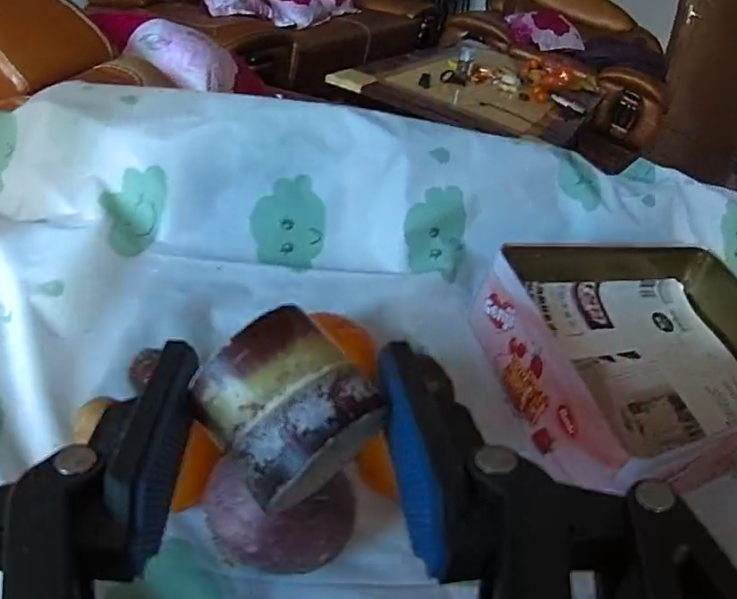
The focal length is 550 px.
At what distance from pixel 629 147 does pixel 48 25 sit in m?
3.21

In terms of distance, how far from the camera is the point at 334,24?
2.57m

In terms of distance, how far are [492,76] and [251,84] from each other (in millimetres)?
1047

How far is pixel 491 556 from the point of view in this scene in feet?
0.23

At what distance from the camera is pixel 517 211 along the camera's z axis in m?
0.35

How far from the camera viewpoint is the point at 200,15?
6.335 feet

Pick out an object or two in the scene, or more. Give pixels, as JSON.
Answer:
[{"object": "flat purple slice", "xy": [284, 520]}]

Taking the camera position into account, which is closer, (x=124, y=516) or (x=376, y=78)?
(x=124, y=516)

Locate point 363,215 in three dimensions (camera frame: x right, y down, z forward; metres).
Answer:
(-0.003, -0.050, 0.330)

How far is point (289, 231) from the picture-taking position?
323 mm

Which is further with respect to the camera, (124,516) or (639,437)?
(639,437)

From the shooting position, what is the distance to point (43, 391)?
201 mm

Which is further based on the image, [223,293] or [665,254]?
[665,254]

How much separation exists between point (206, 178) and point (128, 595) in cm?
23.9

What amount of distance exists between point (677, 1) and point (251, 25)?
11.220 feet

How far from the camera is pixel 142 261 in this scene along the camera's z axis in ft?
0.95

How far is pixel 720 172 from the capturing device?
3.39m

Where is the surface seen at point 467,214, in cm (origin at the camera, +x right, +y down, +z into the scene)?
(6.3, -5.3, 34.1)
